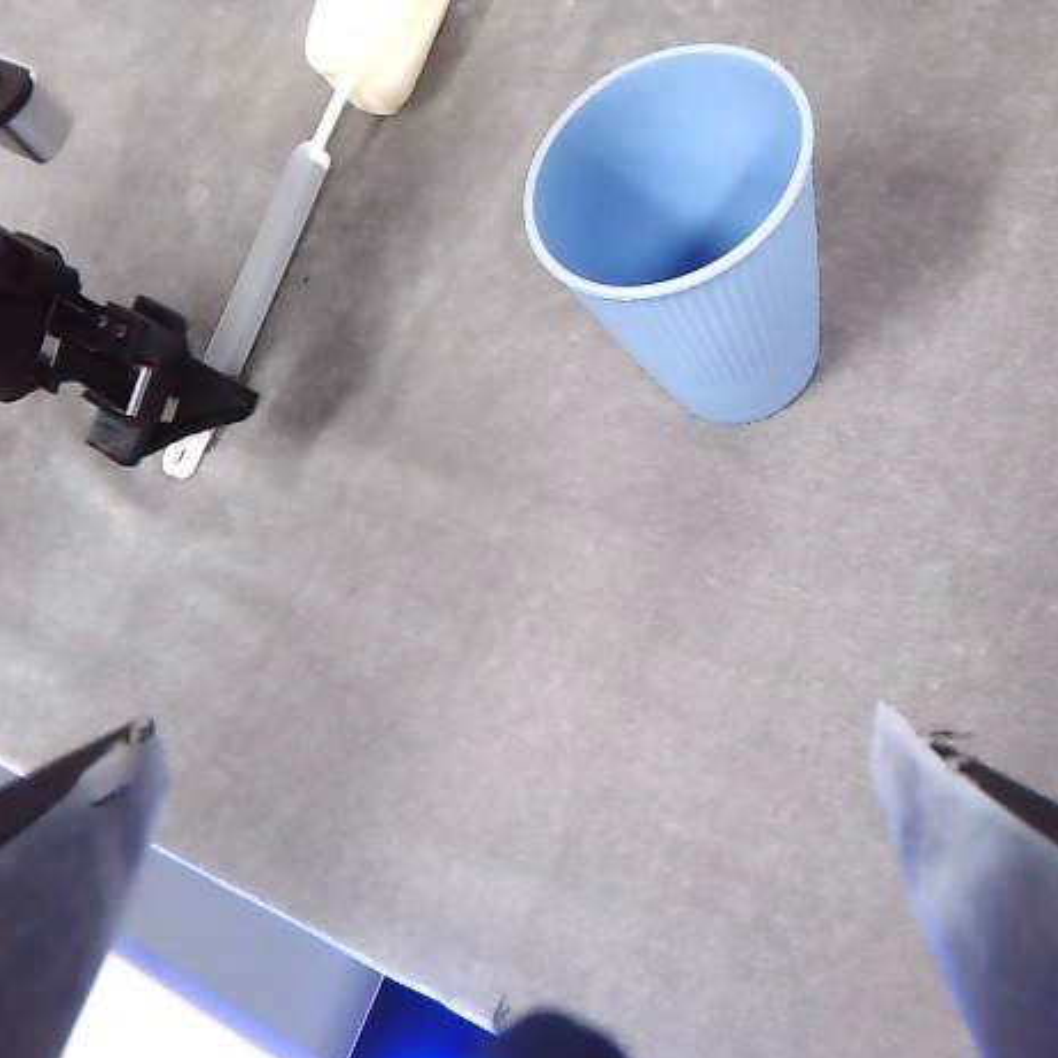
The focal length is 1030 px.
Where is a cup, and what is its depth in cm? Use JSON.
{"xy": [666, 200], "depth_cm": 35.4}
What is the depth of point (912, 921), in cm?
30.4
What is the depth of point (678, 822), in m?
0.339
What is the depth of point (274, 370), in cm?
47.5
